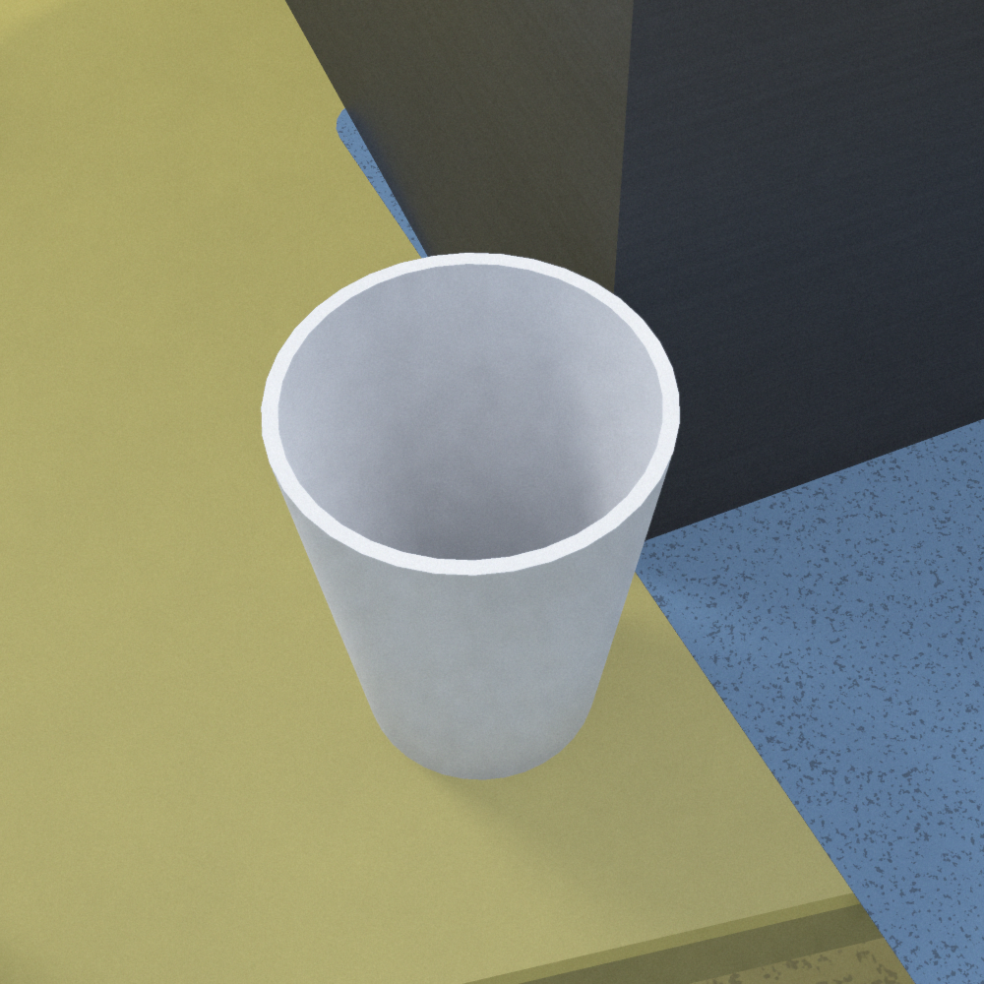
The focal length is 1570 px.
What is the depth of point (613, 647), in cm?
37.1
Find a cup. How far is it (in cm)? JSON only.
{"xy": [473, 466], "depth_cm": 35.0}
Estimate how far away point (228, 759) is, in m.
0.355
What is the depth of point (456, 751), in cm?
33.7
